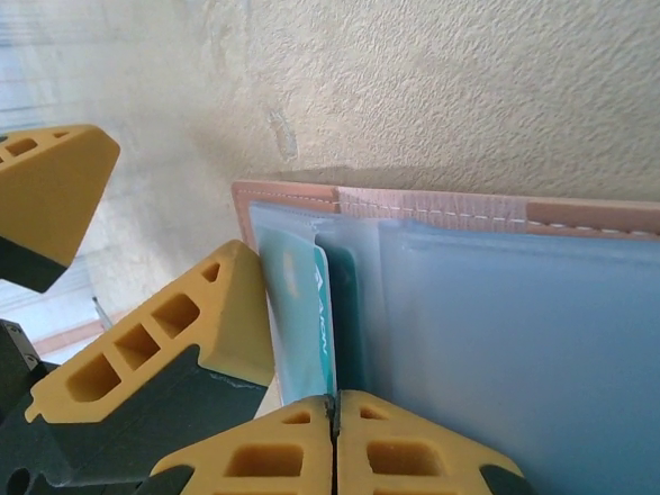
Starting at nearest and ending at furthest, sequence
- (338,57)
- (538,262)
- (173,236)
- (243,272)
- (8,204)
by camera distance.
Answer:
(538,262), (338,57), (243,272), (8,204), (173,236)

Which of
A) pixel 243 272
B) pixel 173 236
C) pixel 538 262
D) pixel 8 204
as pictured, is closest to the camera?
pixel 538 262

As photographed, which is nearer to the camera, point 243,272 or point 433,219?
point 433,219

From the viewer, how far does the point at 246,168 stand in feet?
0.45

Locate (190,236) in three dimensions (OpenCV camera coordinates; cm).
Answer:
(-6.3, -0.5, 19.9)

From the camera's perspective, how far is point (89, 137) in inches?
7.03

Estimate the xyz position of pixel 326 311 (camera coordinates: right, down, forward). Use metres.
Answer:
(-0.001, 0.013, 0.090)

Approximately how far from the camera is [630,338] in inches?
2.05

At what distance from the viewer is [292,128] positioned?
0.360ft

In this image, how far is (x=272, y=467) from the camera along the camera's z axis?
0.238 feet

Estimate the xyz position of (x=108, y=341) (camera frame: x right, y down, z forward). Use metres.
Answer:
(-0.054, 0.023, 0.107)

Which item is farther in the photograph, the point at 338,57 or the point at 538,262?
the point at 338,57

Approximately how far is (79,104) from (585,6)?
0.33 m

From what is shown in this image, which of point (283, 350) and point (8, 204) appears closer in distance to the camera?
point (283, 350)

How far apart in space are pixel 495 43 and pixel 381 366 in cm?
6.1

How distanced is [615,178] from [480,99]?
0.073 ft

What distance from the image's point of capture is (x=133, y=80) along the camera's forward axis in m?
0.20

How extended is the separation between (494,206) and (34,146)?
181 mm

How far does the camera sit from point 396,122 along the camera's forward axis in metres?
0.08

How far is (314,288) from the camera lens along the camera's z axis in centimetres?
9.8

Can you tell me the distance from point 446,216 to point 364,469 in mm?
42

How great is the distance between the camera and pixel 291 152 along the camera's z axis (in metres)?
0.11

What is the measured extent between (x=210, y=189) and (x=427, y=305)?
0.11 meters
